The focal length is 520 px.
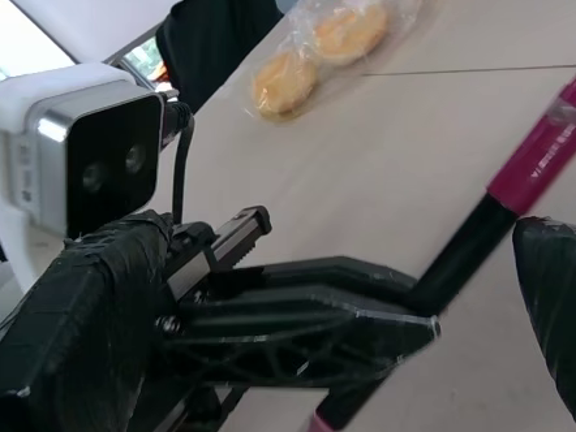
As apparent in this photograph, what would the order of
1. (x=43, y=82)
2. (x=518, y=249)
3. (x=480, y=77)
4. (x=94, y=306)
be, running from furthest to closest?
(x=480, y=77) > (x=43, y=82) > (x=518, y=249) > (x=94, y=306)

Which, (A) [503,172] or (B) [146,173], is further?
(B) [146,173]

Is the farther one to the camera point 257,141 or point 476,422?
point 257,141

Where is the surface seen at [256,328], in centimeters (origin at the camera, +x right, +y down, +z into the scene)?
(-0.7, 2.5, 11.5)

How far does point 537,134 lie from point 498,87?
19.9 cm

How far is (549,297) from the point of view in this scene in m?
0.087

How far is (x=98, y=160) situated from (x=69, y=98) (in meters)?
0.018

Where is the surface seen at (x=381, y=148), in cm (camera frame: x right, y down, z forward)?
(5.8, -4.2, 32.0)

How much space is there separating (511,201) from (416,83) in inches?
10.33

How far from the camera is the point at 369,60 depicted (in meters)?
0.417

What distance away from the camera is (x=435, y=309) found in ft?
0.364

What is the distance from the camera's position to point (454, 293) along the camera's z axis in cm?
11.0

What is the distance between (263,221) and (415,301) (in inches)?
3.37

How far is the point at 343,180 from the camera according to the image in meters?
0.327

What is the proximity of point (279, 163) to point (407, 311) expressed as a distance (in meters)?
0.310

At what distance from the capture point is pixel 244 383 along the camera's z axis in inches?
4.78

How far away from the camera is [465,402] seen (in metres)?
0.162

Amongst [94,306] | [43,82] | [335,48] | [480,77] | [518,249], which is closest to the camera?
[94,306]

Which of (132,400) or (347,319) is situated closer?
(132,400)

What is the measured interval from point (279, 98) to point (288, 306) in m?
0.351

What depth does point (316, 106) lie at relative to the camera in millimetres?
431

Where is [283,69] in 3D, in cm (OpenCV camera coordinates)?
(-0.3, -12.3, 42.6)

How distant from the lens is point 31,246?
5.78 inches
